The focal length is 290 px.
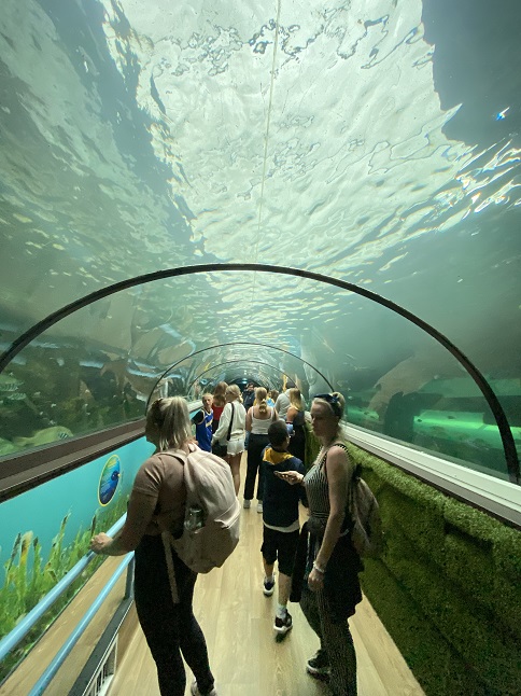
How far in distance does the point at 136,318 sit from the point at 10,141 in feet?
11.8

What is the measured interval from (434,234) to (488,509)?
4.90 m

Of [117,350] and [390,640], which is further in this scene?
[117,350]

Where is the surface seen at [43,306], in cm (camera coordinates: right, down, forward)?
(-267, -51, 357)

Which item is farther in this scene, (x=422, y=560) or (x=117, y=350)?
(x=117, y=350)

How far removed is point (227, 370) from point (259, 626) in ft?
53.4

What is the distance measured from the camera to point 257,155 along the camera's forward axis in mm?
3191

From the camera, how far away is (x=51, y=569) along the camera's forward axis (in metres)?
2.35

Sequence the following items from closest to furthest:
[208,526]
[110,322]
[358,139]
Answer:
[208,526] → [358,139] → [110,322]

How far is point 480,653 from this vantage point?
5.53 ft

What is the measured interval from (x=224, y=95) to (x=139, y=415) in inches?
257

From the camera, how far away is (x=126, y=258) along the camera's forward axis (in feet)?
14.4

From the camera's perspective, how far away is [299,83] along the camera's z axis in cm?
259

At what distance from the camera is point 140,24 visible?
2.19m

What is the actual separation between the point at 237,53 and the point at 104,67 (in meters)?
1.09

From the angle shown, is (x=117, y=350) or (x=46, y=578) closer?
(x=46, y=578)

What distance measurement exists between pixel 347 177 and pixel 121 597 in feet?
17.8

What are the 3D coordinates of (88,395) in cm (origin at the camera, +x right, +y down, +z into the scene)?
(-303, 84, 512)

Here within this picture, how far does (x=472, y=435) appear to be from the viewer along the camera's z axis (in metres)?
5.50

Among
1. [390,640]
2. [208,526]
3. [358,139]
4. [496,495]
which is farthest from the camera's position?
[358,139]

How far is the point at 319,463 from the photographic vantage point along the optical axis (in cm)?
209

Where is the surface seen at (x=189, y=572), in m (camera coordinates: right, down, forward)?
(-0.42, 1.35, 1.74)

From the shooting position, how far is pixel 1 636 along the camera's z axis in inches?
71.6
